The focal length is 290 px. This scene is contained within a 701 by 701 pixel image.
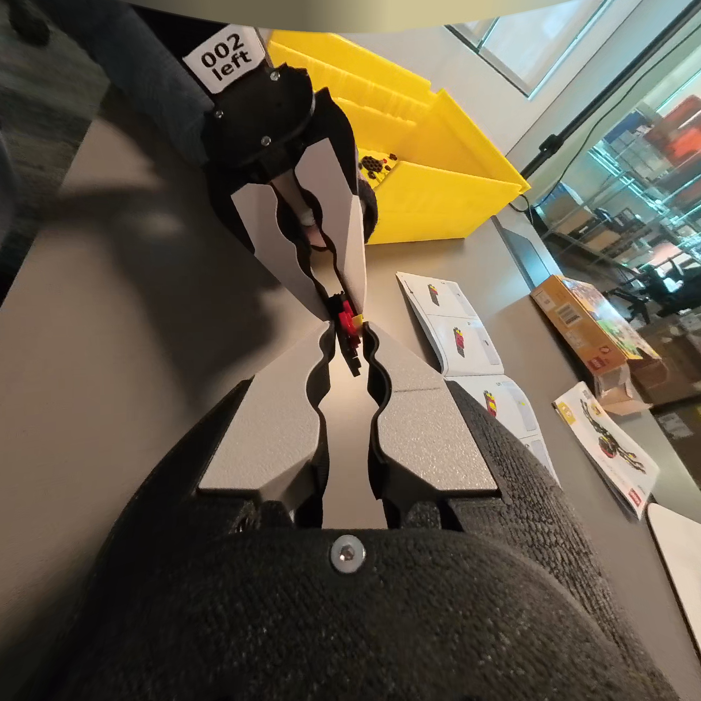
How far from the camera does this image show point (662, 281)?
3024mm

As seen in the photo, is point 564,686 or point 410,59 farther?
point 410,59

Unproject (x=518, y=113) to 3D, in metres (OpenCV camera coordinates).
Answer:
(1.569, -2.209, 2.739)

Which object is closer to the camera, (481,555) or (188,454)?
(481,555)

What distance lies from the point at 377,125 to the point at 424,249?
20.6cm

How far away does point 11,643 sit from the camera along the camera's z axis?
4.18 inches

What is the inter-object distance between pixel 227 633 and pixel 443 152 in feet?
1.875

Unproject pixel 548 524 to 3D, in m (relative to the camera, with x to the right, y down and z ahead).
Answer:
(0.039, 0.034, 0.058)

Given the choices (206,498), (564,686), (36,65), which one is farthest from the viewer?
(36,65)

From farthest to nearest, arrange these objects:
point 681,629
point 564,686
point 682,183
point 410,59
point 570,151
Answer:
point 682,183 → point 570,151 → point 410,59 → point 681,629 → point 564,686

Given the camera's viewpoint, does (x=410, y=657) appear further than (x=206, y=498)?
No

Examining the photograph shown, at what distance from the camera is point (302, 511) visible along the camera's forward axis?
6.77 inches

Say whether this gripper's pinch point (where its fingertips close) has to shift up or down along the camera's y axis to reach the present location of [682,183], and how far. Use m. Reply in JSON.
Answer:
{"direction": "up", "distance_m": 1.784}

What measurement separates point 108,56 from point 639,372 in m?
0.726

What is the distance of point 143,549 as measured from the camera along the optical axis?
0.055m

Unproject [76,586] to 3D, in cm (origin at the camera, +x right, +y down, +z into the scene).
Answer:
(-11.1, 9.6, 11.9)

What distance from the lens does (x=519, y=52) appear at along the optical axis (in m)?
2.390

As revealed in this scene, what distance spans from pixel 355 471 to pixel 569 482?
24.6 centimetres

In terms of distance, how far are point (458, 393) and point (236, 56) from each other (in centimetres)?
21.2

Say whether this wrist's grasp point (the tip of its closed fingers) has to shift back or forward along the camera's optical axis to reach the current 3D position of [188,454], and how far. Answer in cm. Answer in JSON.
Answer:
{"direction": "back", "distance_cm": 8.1}

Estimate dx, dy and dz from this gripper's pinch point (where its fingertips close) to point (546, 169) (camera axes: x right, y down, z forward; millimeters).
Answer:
(1962, -1805, 2797)

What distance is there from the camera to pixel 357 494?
192mm

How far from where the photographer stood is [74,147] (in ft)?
3.463

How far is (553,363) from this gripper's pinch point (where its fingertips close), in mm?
379

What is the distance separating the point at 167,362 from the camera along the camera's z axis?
17.7cm

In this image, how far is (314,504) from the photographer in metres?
0.176
